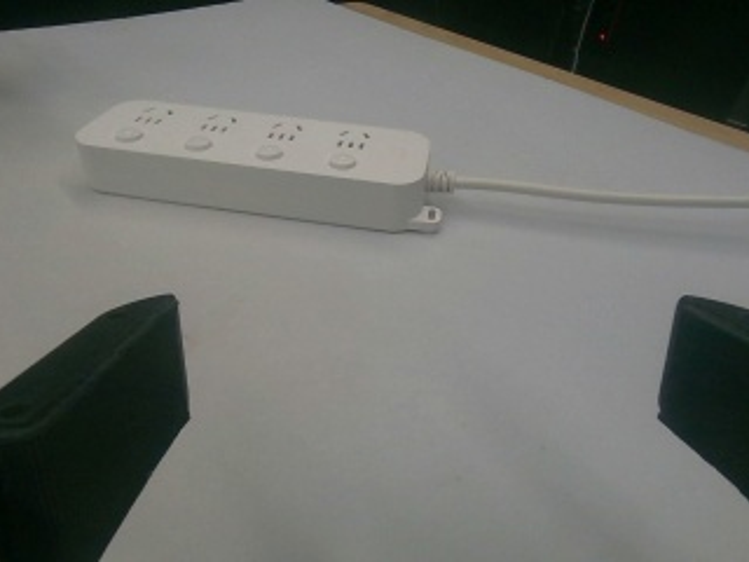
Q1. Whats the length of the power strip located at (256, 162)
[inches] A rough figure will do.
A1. 8 inches

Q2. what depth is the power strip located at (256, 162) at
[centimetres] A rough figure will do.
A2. 28 centimetres

